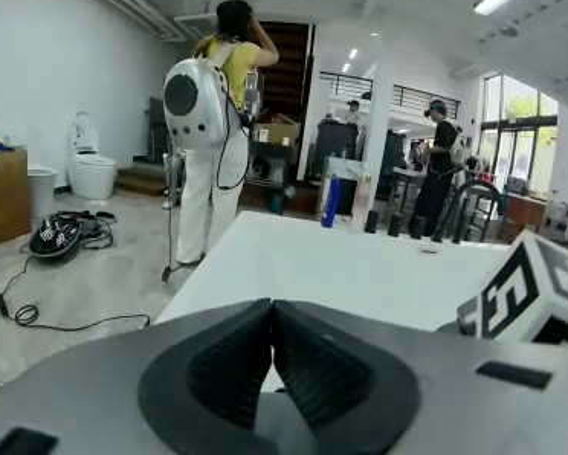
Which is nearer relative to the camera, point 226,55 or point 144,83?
point 226,55

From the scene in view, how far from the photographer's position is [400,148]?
121.30 inches

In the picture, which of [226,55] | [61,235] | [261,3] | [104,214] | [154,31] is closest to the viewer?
[226,55]

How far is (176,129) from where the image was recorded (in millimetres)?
934

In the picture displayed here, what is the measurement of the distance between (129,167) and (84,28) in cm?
222.8

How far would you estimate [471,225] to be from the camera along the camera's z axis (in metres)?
3.217

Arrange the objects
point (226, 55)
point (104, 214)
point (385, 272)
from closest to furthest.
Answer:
point (385, 272), point (226, 55), point (104, 214)

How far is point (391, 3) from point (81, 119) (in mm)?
4282

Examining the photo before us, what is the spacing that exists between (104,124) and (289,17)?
9.966 ft

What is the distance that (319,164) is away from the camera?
10.824 feet

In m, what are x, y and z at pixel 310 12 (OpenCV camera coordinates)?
(0.404, -2.774, 2.220)

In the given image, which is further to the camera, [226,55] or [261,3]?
[261,3]

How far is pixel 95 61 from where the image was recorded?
6.270 feet

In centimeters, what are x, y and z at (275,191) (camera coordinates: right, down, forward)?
(-10.7, -46.1, 294.6)

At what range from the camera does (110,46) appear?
6.631 ft

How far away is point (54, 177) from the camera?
4.992 feet

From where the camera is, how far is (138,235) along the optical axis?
1749mm

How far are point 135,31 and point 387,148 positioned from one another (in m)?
4.265

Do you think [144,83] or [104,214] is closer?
[104,214]

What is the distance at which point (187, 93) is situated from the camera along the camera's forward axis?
32.93 inches

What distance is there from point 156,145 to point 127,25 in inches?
81.24

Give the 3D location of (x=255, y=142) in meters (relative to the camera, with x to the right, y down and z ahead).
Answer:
(-0.314, -0.946, 2.439)

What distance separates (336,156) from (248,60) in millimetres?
2111
